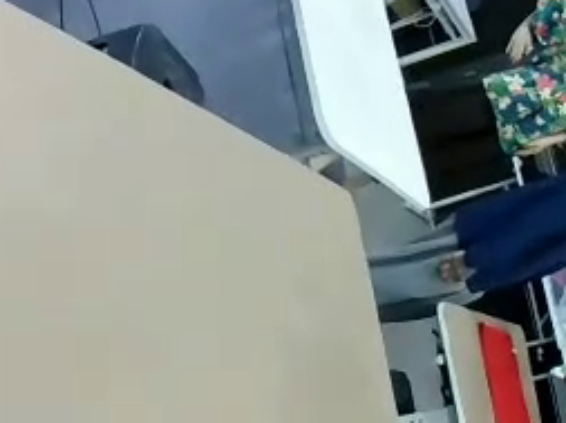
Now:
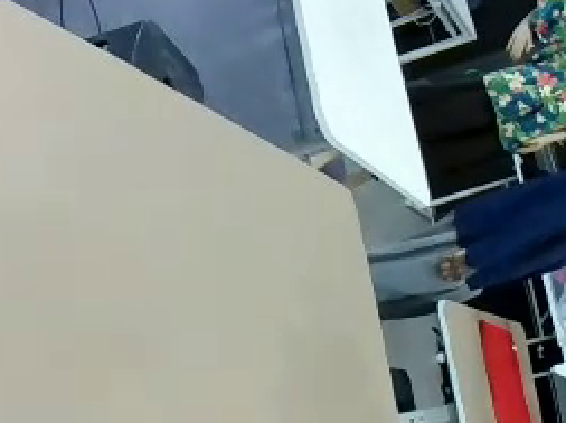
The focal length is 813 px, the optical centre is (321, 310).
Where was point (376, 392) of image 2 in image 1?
[376, 395]
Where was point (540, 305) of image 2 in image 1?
[539, 308]
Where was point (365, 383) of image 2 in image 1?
[365, 387]
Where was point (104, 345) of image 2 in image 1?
[104, 348]
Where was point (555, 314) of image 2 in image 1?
[555, 317]
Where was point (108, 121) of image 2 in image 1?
[109, 124]
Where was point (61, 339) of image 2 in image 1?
[62, 341]
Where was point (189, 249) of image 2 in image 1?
[189, 252]
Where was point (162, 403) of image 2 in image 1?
[162, 406]
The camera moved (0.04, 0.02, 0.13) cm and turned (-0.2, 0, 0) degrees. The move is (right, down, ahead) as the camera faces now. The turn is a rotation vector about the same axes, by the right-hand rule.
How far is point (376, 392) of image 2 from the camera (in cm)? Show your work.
Match in image 1: (376, 395)
Lens distortion: small
Without the rotation = (376, 395) rotated by (0.2, 0, 0) degrees = (376, 392)
Disparity in x = 376 - 376 = 0 px, too small to triangulate
Depth by eye ≈ 119.9 cm
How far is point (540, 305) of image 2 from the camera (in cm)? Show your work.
Match in image 1: (539, 308)
Lens distortion: small
Without the rotation = (539, 308) rotated by (0.2, 0, 0) degrees = (539, 305)
Disparity in x = 539 - 540 = -1 px, too small to triangulate
Depth by eye ≈ 432.1 cm
